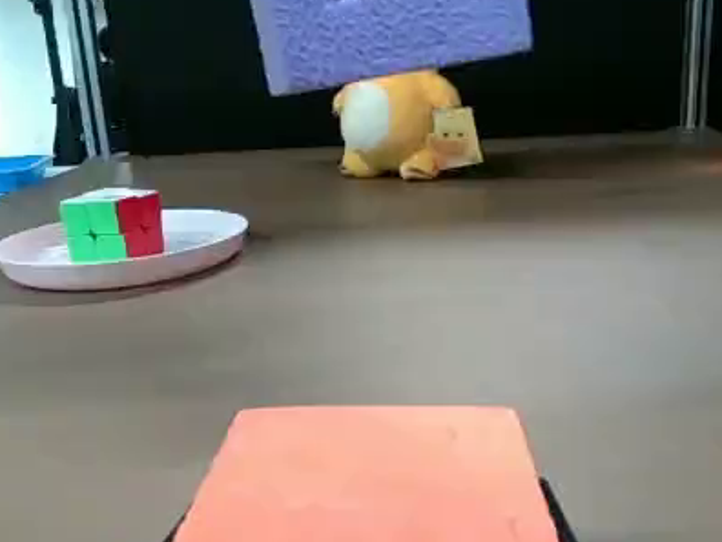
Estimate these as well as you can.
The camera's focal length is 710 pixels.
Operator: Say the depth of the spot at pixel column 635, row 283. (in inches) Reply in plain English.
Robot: The camera is 16.8 in from the spot at pixel column 635, row 283.
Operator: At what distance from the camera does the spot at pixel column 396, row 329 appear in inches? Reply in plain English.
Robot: 15.0 in.
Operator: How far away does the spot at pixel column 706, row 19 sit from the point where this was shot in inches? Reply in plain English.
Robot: Somewhere near 51.2 in.
